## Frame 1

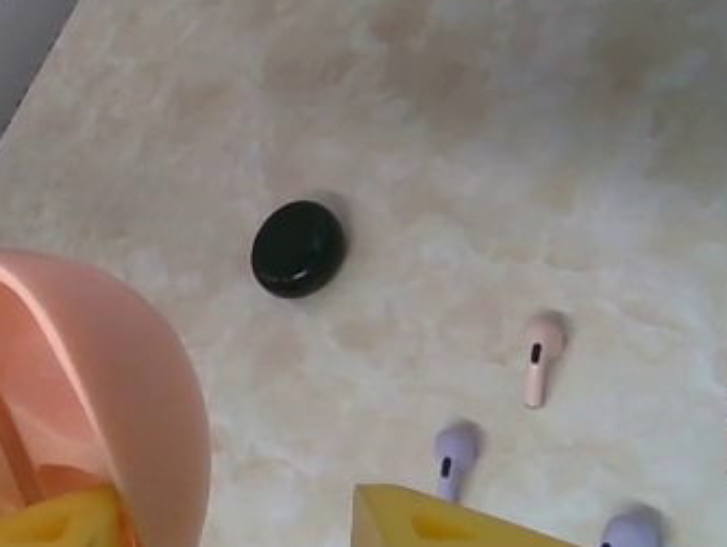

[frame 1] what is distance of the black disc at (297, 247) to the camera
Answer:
0.408m.
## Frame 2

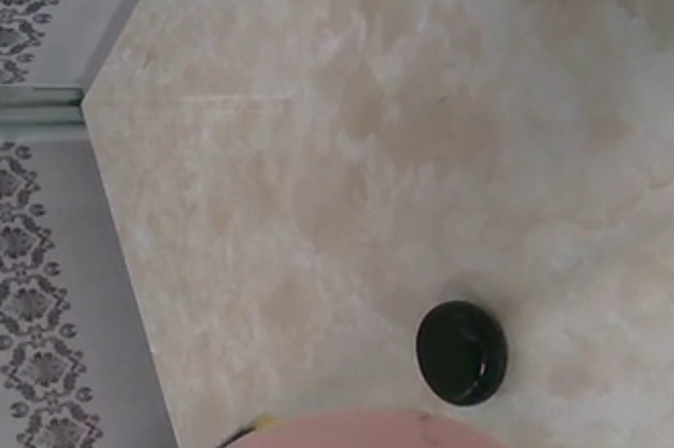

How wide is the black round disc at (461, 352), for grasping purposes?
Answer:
0.044m.
